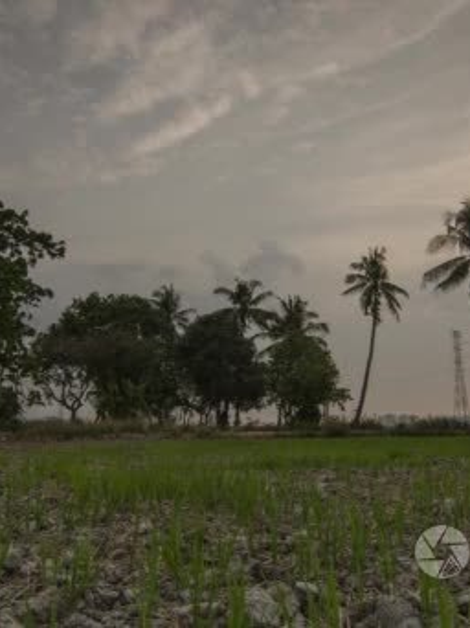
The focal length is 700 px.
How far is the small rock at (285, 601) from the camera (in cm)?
391.4
